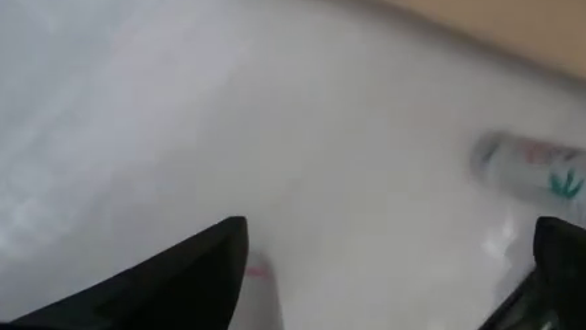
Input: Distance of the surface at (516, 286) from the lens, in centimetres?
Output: 42.6 centimetres.
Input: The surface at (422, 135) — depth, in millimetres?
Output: 382 millimetres.
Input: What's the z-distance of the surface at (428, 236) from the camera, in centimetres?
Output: 40.3 centimetres.
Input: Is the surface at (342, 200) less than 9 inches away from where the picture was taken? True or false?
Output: False.
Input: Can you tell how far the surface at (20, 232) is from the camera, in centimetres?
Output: 36.6 centimetres.
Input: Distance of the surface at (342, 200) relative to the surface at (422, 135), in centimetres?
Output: 9.4 centimetres.
